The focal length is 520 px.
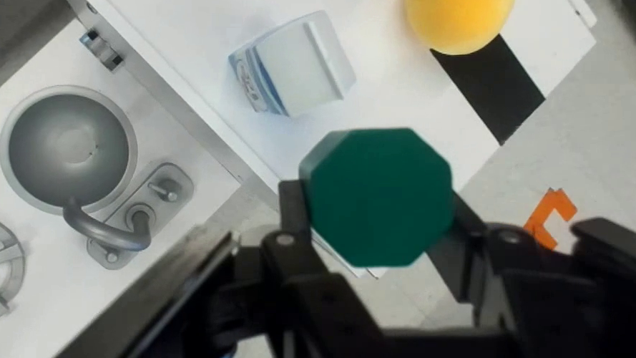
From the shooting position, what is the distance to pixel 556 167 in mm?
1440

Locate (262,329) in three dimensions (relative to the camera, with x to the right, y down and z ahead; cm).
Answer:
(-1.3, 3.5, 12.3)

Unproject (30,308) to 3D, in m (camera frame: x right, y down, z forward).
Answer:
(-0.368, 0.166, 0.651)

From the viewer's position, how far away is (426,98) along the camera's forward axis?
36.0cm

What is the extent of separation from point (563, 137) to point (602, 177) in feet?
0.57

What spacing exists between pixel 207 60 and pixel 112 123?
400 mm

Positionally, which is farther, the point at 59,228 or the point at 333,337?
the point at 59,228

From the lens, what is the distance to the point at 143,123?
66.7 centimetres

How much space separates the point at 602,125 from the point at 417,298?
0.68 m

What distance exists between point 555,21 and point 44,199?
588mm

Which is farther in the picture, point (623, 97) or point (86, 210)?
point (623, 97)

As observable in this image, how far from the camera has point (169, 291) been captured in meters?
0.10

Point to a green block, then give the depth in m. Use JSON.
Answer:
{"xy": [379, 197], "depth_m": 0.150}

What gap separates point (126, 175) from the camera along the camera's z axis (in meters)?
0.67

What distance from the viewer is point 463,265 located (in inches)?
5.66

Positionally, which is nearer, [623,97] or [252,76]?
[252,76]

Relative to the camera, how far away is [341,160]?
149mm

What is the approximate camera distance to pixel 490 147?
14.92 inches
